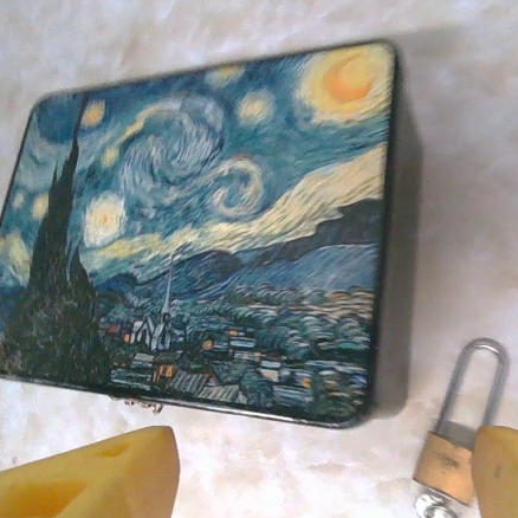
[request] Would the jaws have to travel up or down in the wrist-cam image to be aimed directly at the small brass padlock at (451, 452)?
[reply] Down.
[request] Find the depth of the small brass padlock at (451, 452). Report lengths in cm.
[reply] 22.9 cm.
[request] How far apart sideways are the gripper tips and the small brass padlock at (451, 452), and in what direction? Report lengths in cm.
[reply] 6.3 cm right.
